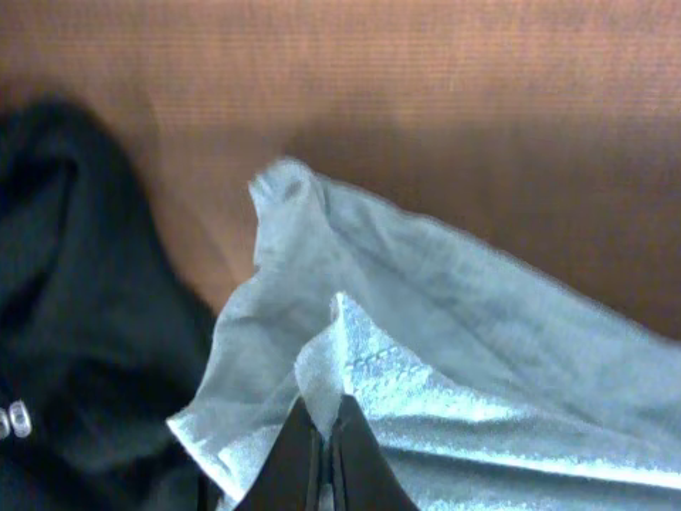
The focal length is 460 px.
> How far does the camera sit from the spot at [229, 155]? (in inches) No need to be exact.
8 inches
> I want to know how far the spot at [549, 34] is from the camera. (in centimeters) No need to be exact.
19 centimeters
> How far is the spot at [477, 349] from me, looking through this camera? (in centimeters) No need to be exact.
20 centimeters
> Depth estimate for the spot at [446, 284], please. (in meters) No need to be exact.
0.20 meters
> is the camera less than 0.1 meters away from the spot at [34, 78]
no
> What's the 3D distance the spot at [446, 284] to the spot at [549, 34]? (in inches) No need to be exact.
4 inches
